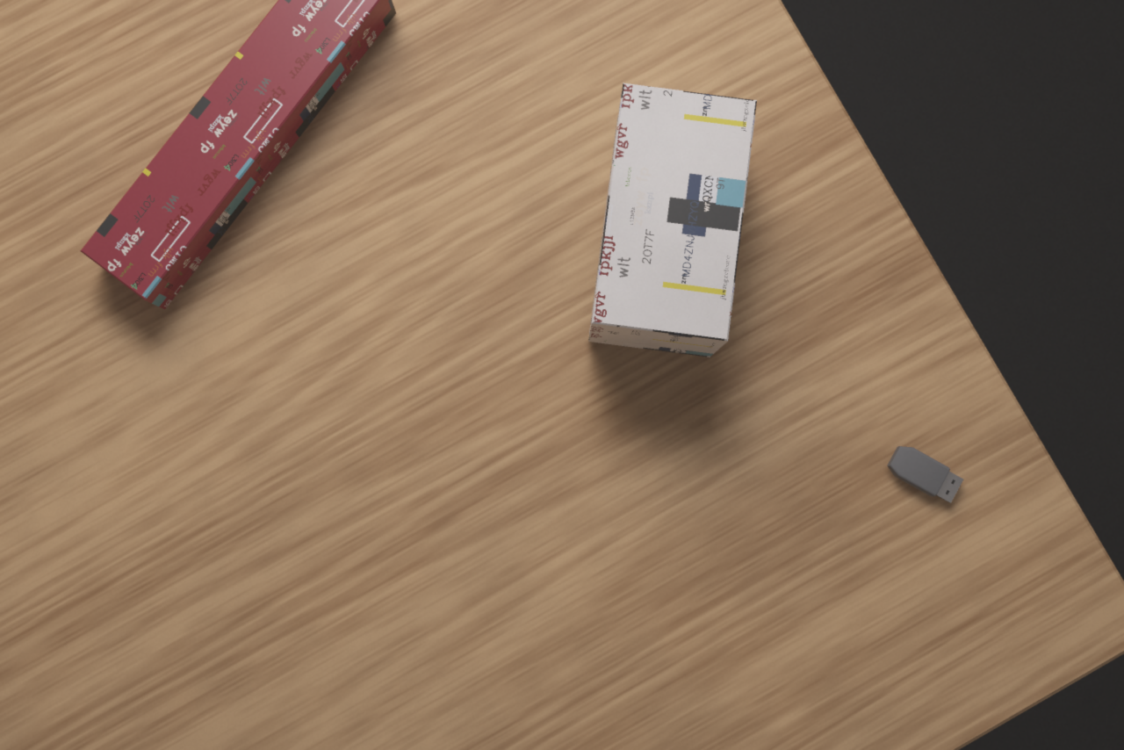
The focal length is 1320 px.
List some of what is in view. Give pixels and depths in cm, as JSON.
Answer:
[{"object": "box", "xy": [673, 220], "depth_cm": 62.2}]

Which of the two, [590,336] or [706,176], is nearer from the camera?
[706,176]

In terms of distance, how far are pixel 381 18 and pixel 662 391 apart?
245 mm

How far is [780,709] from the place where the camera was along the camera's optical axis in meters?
0.677

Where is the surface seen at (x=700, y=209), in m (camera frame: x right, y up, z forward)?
(0.065, 0.078, 0.622)

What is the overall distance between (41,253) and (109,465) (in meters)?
0.118

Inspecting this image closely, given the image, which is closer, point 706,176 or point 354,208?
point 706,176

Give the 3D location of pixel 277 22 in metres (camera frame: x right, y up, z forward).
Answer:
(-0.145, 0.179, 0.672)

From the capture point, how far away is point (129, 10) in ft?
2.324

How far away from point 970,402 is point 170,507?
1.378 feet

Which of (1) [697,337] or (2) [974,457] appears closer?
(1) [697,337]

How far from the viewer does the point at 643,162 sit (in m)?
0.624

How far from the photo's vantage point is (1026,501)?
2.253 ft

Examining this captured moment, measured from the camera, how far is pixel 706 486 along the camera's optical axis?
0.687 m

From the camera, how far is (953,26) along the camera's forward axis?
5.403ft

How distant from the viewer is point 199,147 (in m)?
0.666

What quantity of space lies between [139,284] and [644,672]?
1.055ft

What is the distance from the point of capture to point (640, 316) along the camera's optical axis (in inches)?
24.31
